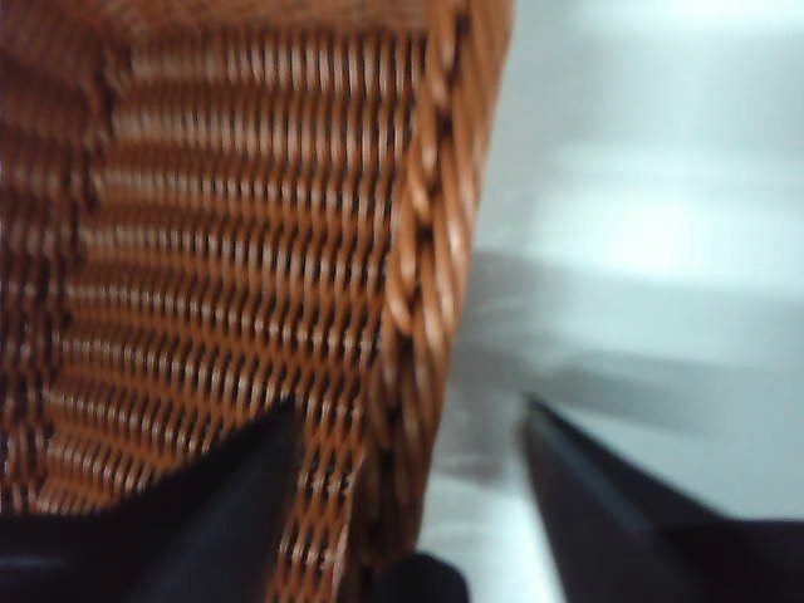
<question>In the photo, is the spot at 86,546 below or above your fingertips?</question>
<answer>The spot at 86,546 appears below the fingertips in the photo.</answer>
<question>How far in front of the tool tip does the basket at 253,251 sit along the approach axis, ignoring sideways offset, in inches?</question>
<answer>3.2 in in the pointing direction.</answer>
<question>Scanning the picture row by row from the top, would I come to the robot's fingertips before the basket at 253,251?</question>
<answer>No.</answer>
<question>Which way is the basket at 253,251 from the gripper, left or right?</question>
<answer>I'd say left.</answer>
